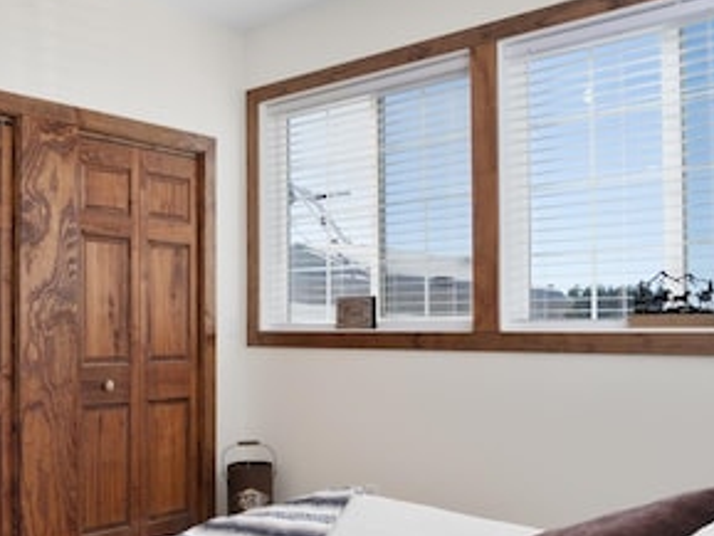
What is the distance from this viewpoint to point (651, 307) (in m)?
3.26

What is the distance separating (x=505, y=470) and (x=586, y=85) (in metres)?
1.52

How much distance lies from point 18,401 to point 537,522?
6.92ft

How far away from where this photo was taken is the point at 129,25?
3875mm

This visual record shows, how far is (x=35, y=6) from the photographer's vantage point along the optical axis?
346 cm

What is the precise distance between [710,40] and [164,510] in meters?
2.94

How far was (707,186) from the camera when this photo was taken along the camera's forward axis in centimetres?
326

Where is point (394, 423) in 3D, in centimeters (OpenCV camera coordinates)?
(15, 69, 376)

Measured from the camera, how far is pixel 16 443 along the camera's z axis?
326 cm

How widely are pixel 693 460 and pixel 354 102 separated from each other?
216cm

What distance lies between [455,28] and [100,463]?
2416 mm

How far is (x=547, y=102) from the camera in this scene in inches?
142

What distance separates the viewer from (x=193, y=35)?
420 cm

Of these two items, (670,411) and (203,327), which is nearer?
(670,411)

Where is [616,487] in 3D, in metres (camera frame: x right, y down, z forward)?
(0.91, 0.79, 3.18)

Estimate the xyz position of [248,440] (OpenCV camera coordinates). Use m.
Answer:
(-0.55, 0.88, 4.21)

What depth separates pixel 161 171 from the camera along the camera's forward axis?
4.03 metres

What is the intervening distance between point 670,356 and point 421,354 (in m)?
0.99

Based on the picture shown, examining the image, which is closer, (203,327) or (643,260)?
(643,260)

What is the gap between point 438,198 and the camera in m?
3.88

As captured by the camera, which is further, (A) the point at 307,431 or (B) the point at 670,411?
(A) the point at 307,431
